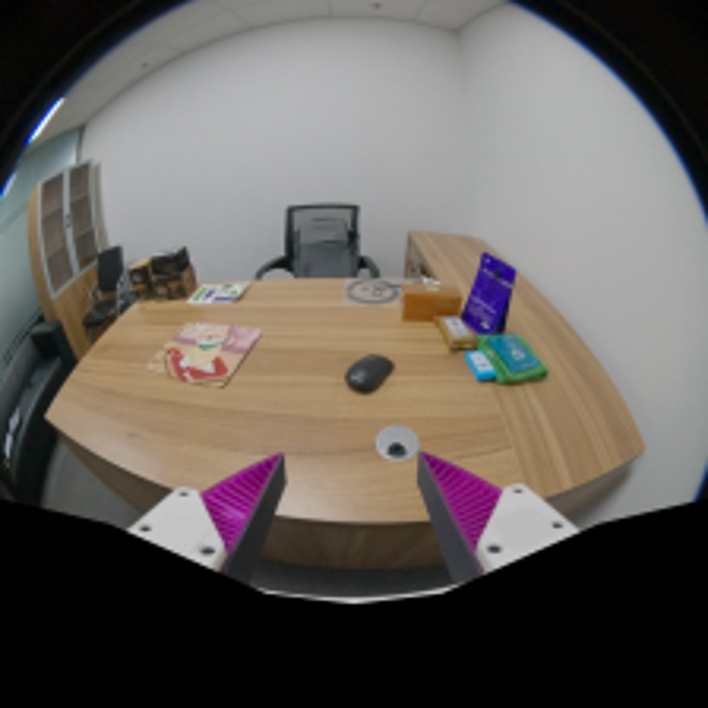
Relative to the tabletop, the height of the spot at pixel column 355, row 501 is 0in.
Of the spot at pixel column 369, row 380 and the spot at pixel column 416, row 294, the spot at pixel column 416, row 294 is higher.
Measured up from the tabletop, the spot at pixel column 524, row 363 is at 1in.
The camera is 15in above the tabletop.
